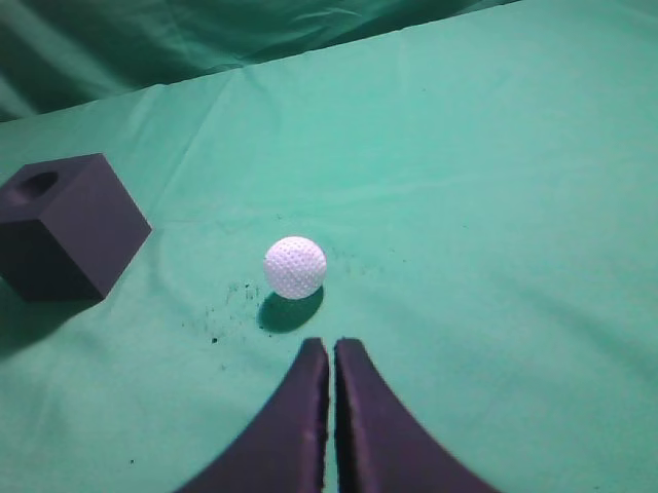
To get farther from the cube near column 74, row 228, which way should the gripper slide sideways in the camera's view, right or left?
Right
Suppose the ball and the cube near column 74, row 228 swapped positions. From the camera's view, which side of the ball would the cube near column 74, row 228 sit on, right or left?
Right
